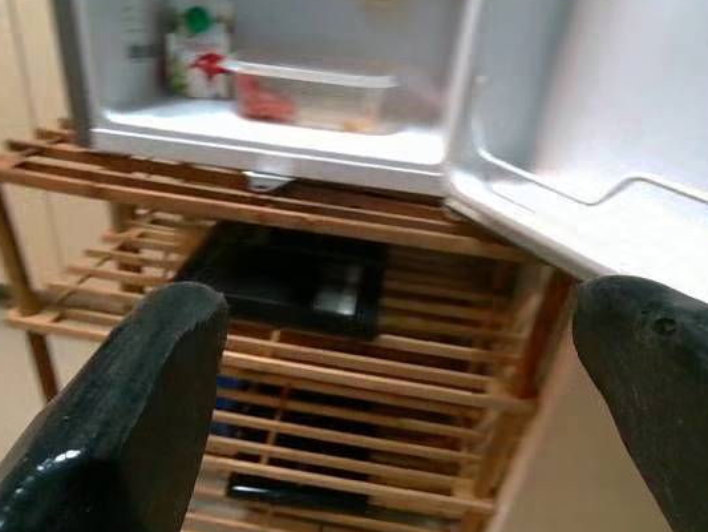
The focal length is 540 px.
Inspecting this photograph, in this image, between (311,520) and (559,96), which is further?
(311,520)

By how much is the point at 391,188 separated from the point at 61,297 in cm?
42.7

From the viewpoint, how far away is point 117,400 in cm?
6.3

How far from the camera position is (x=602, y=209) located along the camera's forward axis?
321mm

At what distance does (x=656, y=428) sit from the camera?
77 mm

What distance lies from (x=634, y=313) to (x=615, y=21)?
1.014 ft

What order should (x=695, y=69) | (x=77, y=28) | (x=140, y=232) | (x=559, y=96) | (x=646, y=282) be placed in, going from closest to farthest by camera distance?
1. (x=646, y=282)
2. (x=695, y=69)
3. (x=559, y=96)
4. (x=77, y=28)
5. (x=140, y=232)

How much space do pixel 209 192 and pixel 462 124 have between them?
0.267 m

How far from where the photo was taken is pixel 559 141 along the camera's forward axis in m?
0.371

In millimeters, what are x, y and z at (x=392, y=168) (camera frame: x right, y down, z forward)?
(38, -96, 526)

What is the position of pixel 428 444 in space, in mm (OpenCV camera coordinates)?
(108, 258, 775)

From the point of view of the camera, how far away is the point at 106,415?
61 mm

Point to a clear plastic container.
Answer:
(319,93)

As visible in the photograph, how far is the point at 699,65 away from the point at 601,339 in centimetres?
27.0

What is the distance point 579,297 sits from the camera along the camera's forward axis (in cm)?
10.1

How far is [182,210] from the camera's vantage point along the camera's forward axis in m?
0.509

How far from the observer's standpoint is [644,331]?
0.256ft

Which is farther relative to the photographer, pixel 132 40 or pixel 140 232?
pixel 140 232
